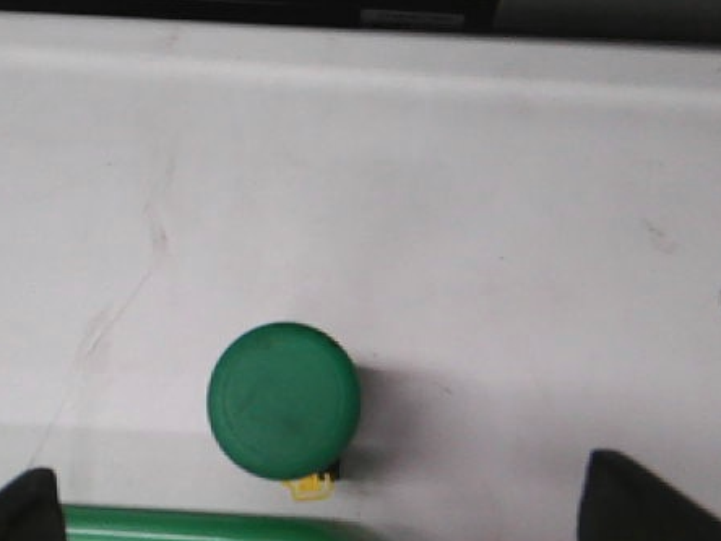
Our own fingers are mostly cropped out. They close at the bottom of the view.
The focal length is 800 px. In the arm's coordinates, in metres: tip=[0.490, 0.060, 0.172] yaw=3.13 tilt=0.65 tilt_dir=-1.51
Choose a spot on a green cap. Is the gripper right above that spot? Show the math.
Green cap: pixel (283, 403)
Spot straight below the gripper: (359, 535)
Error right in the picture ~ -0.016 m
Error up in the picture ~ 0.030 m
Picture right, in the arm's axes = (cos(yaw), sin(yaw)) = (cos(3.13), sin(3.13)) = (-1.000, 0.012)
Picture up, in the arm's axes = (-sin(yaw), cos(yaw)) = (-0.012, -1.000)
Move = error right * picture right + error up * picture up = -0.016 * (-1.000, 0.012) + 0.030 * (-0.012, -1.000) = (0.016, -0.030) m
Target = tip + move = (0.490, 0.060) + (0.016, -0.030) = (0.506, 0.030) m
Length of the move = sqrt(0.016**2 + (-0.030)**2) = 0.034 m
Lined up (within 0.02 m)? 0.034 >= 0.02, so no
